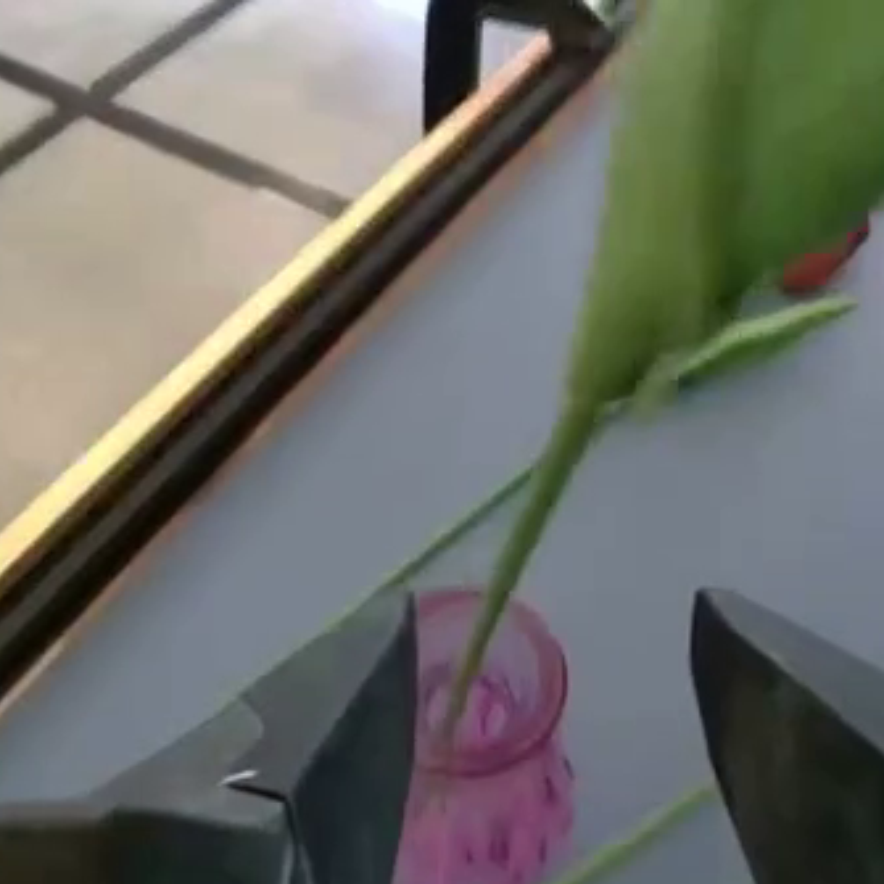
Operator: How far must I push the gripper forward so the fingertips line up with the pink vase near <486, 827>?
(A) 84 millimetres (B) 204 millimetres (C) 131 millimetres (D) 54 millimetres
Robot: D
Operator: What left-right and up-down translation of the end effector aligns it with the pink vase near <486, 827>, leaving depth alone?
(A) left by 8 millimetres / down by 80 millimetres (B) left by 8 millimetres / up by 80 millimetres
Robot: A
